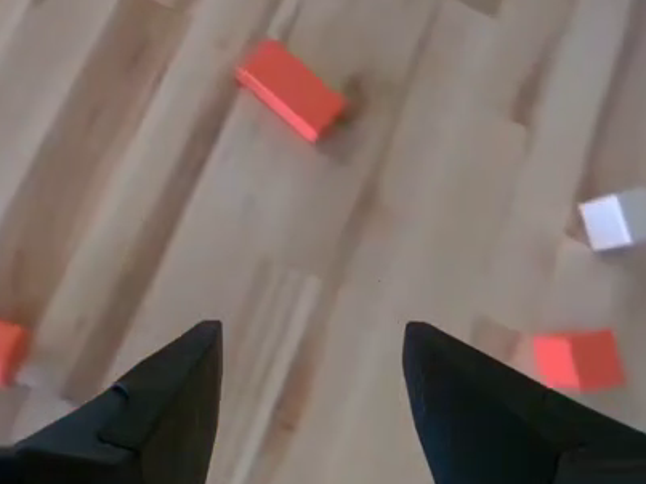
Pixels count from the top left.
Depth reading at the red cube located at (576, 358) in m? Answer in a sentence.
The z-distance from the camera to the red cube located at (576, 358) is 0.281 metres.

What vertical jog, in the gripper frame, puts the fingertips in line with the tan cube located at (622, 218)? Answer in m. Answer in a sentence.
In the end effector's frame, the vertical correction needed to align with the tan cube located at (622, 218) is 0.026 metres down.

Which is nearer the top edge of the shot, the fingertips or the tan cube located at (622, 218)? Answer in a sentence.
The tan cube located at (622, 218) is closer to the top edge than the fingertips.

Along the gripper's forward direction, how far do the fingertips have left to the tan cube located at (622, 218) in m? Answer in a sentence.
Along where the gripper points, the separation between its tips and the tan cube located at (622, 218) is 0.196 metres.

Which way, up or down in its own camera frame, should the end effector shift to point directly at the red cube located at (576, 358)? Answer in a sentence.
Aiming the end effector at the red cube located at (576, 358) requires, in the camera image, a move down.

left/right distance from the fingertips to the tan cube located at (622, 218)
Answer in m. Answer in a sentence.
I need to move sideways to line up with the tan cube located at (622, 218), and the move is 0.193 metres to the right.

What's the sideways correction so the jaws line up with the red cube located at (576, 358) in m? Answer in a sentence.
The sideways correction needed to align the end effector with the red cube located at (576, 358) is 0.153 metres to the right.

